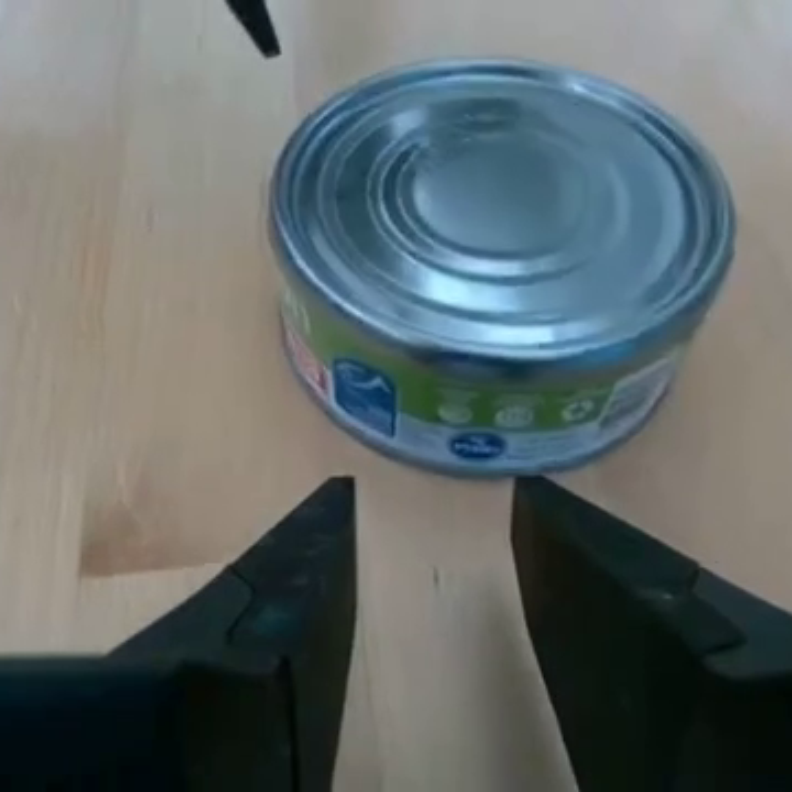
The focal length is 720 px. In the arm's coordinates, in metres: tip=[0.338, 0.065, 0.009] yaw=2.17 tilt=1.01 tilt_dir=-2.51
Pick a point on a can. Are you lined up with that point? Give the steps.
Can: at (502, 254)
Spot straight below the gripper: (428, 579)
Error right in the image ≈ 0.012 m
Error up in the image ≈ 0.038 m
Image right, in the arm's axes = (cos(yaw), sin(yaw)) = (cos(2.17), sin(2.17)) = (-0.564, 0.826)
Image up, in the arm's axes = (-sin(yaw), cos(yaw)) = (-0.826, -0.564)
Move = error right · image right + error up · image up = 0.012 · (-0.564, 0.826) + 0.038 · (-0.826, -0.564) = (-0.038, -0.012) m
Target = tip + move = (0.338, 0.065) + (-0.038, -0.012) = (0.300, 0.053) m
Length of the move = √((-0.038)² + (-0.012)²) = 0.040 m
Lined up (within 0.02 m)? 0.040 ≥ 0.02, so no
